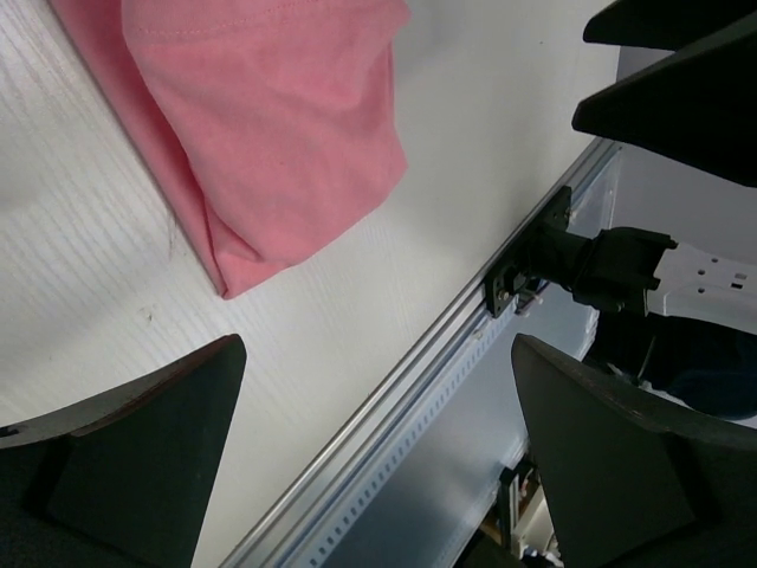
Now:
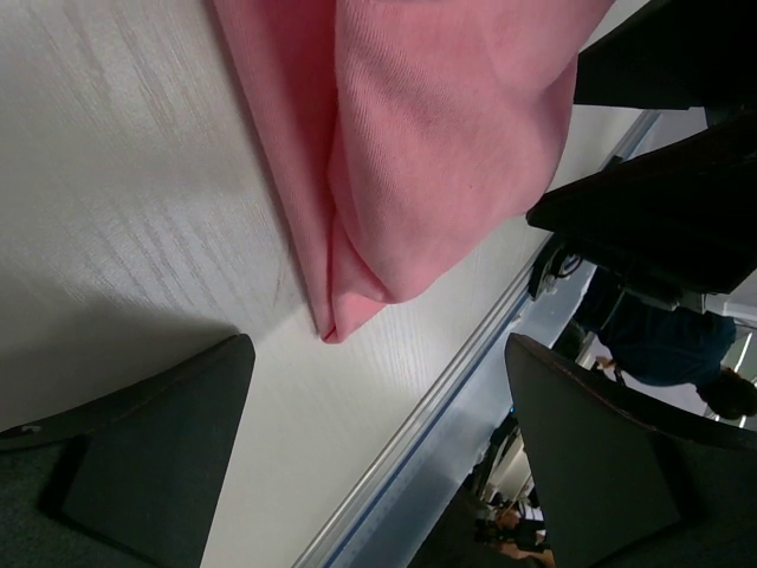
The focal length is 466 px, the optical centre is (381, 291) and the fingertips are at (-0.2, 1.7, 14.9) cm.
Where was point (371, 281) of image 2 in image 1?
[239, 241]
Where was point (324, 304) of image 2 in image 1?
[212, 264]
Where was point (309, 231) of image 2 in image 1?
[180, 201]
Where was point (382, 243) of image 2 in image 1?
[223, 202]
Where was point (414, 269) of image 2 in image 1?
[269, 231]
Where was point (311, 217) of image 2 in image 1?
[179, 189]
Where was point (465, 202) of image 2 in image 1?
[281, 175]
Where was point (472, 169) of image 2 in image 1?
[276, 150]
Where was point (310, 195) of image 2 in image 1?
[174, 172]
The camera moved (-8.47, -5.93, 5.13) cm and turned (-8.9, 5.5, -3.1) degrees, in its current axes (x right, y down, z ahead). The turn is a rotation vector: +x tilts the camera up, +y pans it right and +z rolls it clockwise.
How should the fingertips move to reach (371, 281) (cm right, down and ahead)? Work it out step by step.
In image 1: (239, 241)
Lens distortion: small
Without the rotation = (239, 241) rotated by (8.9, -5.5, 3.1) degrees = (188, 153)
Disparity in x = 188 − 371 = -183 px
Pixels from centre = 188 − 381 = -193 px
Depth = (focal length × move right − pixels from centre × move ahead) / disparity = (466 × (-8.47) − (-193) × 5.13) / (-183) = (-3947.02 − (-990.09)) / (-183) = -2956.93 / (-183) = 16.2 cm
Right of the camera = (x − centre x) × depth / focal length = (371 − 381) × 16.2 / 466 = -0.3 cm
Down from the camera = (y − centre y) × depth / focal length = (281 − 291) × 16.2 / 466 = -0.3 cm
Offset = (right, down, depth) − fingertips = (-0.3, -0.3, 16.2) − (-0.2, 1.7, 14.9) = (-0.1, -2.0, 1.3) cm
Between the fingers? no
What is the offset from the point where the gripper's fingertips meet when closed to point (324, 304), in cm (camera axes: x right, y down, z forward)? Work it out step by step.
In image 1: (212, 264)
Lens distortion: small
Without the rotation = (212, 264) rotated by (8.9, -5.5, 3.1) degrees = (158, 176)
Disparity in x = 158 − 324 = -166 px
Pixels from centre = 158 − 381 = -223 px
Depth = (focal length × move right − pixels from centre × move ahead) / disparity = (466 × (-8.47) − (-223) × 5.13) / (-166) = (-3947.02 − (-1143.99)) / (-166) = -2803.03 / (-166) = 16.9 cm
Right of the camera = (x − centre x) × depth / focal length = (324 − 381) × 16.9 / 466 = -2.1 cm
Down from the camera = (y − centre y) × depth / focal length = (304 − 291) × 16.9 / 466 = 0.5 cm
Offset = (right, down, depth) − fingertips = (-2.1, 0.5, 16.9) − (-0.2, 1.7, 14.9) = (-1.9, -1.2, 2.0) cm
Between the fingers? no
